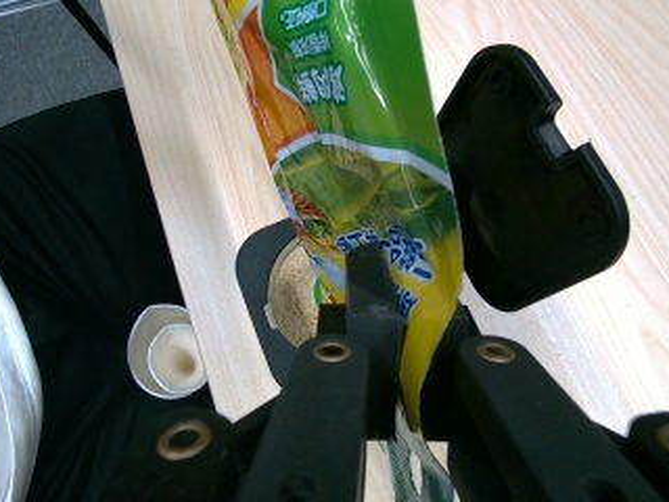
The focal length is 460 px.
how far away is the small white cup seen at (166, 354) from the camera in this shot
40.9 centimeters, roughly.
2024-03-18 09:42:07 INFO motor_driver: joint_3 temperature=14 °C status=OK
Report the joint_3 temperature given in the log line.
14 °C
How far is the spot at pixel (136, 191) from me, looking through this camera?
Looks like 39.3 centimeters.
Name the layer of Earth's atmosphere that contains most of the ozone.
The stratosphere
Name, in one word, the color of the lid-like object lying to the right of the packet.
Black
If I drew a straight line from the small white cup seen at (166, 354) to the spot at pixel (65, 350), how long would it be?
Approximately 9.3 centimeters.
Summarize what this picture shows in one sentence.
A black gripper holds a colorful green and yellow packet above an open black container with grainy tan contents, with a black lid-like piece beside it.
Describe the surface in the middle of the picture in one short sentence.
It is a light tabletop with a wood-grain look.
